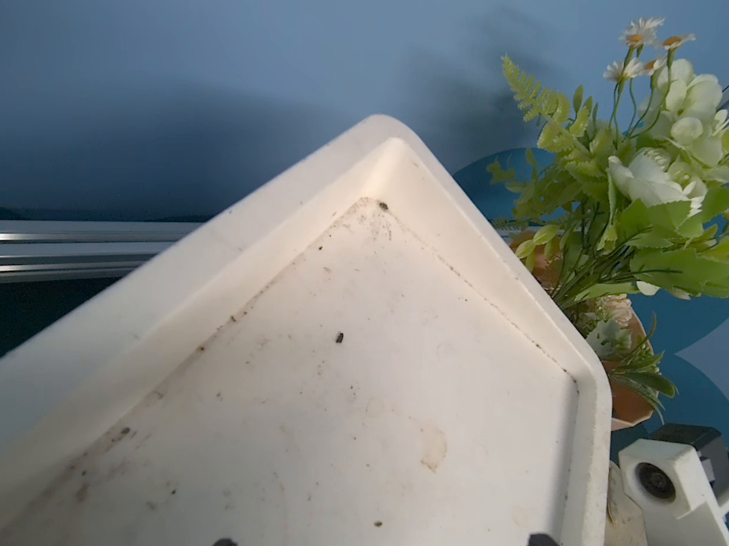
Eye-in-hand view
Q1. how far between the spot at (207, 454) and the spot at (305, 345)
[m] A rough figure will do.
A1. 0.05

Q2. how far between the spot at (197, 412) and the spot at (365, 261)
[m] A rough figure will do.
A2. 0.09

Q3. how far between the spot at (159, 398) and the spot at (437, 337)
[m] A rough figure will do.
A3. 0.12

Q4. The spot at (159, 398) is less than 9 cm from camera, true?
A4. No

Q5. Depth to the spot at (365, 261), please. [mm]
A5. 189

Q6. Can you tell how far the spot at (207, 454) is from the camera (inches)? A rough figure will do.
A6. 5

